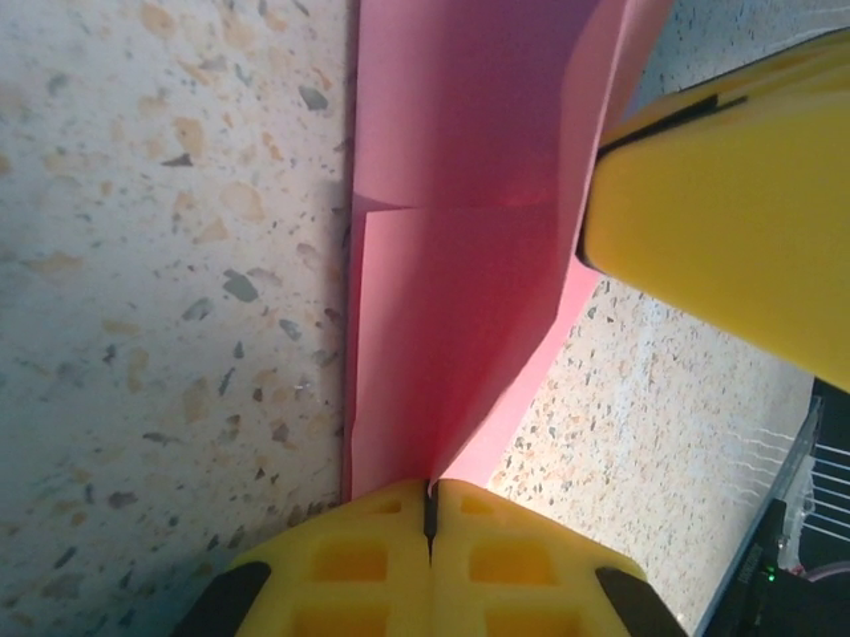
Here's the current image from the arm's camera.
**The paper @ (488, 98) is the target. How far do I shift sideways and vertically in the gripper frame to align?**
right by 0.7 centimeters, up by 6.7 centimeters

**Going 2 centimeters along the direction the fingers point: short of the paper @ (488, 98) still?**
no

